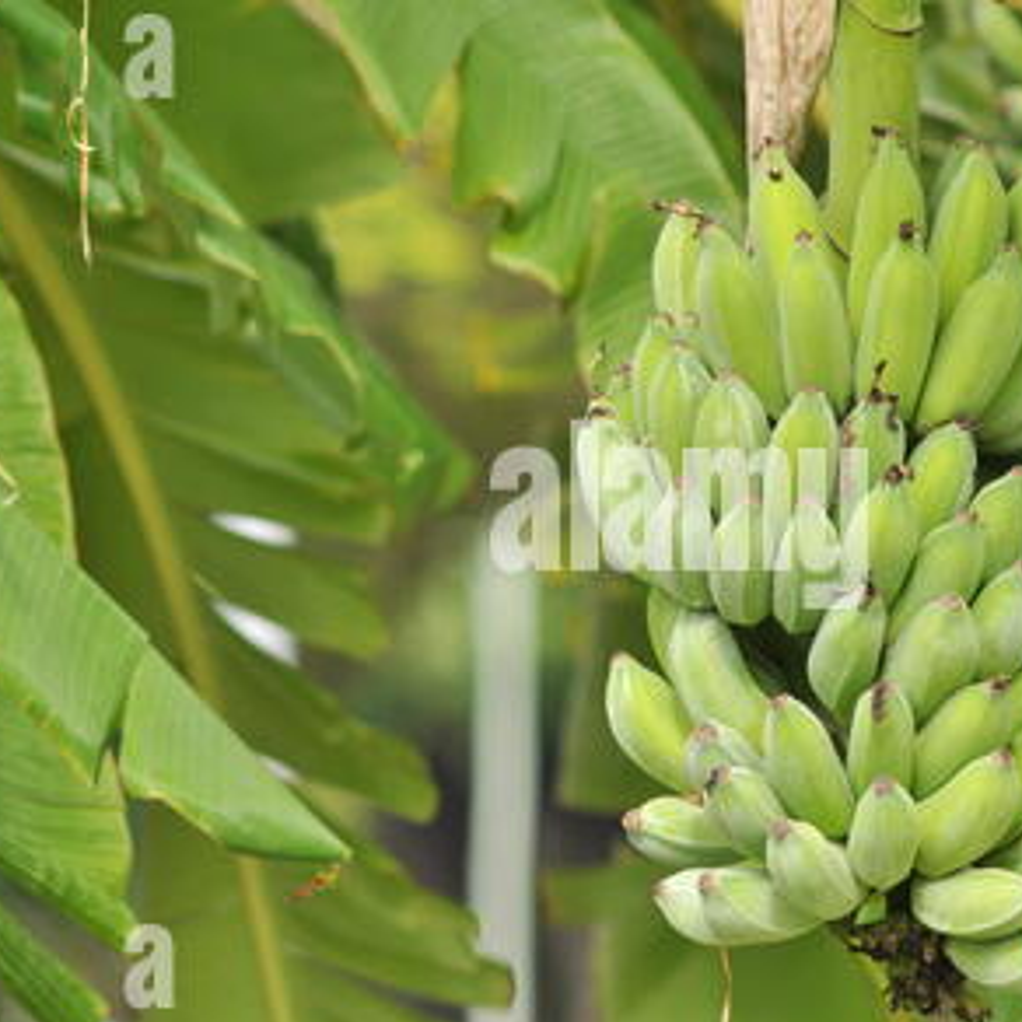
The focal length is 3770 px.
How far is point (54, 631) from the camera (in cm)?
234.6
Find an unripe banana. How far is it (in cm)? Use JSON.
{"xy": [897, 323], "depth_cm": 202.9}
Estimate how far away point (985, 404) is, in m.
2.061
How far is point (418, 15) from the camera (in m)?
2.574
